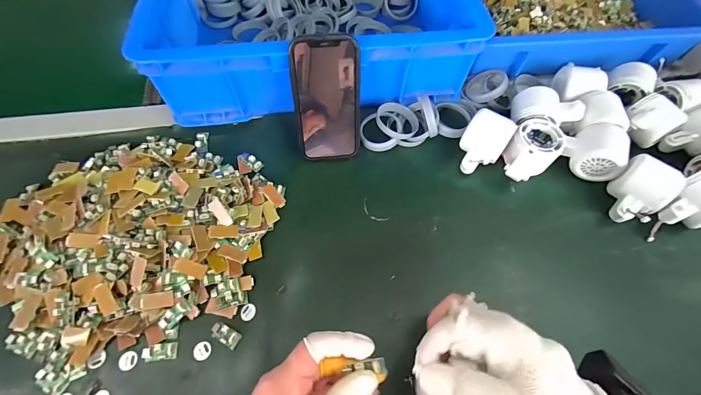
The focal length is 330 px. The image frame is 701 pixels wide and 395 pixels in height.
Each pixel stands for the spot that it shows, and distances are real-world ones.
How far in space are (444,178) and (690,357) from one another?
0.310 meters

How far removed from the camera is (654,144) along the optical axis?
458mm

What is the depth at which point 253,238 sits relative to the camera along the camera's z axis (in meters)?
0.379

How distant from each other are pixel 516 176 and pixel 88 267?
0.495 m

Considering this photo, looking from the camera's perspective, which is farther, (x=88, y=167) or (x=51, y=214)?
(x=88, y=167)

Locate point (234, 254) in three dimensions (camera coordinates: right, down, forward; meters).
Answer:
(-0.130, 0.064, 0.370)

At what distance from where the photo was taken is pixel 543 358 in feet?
0.738

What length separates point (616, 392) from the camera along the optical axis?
253 millimetres

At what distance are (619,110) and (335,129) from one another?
1.207 ft

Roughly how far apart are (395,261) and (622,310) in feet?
0.843

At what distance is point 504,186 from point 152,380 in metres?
0.449

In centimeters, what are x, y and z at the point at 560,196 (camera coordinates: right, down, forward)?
(27.2, -0.2, 42.8)

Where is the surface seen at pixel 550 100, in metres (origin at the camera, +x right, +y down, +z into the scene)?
(0.261, -0.127, 0.432)

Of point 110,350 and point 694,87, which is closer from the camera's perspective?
point 110,350

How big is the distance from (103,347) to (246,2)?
1.744 ft

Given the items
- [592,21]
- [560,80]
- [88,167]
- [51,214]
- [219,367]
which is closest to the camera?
[219,367]

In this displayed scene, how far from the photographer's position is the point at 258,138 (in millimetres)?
456

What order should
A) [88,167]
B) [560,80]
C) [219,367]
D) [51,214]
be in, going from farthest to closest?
1. [560,80]
2. [88,167]
3. [51,214]
4. [219,367]

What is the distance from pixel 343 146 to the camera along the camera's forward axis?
43.4 centimetres

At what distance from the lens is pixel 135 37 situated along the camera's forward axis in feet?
1.208

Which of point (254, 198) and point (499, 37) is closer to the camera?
point (254, 198)

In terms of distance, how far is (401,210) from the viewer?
0.414 m

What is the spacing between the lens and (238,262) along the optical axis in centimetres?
36.8
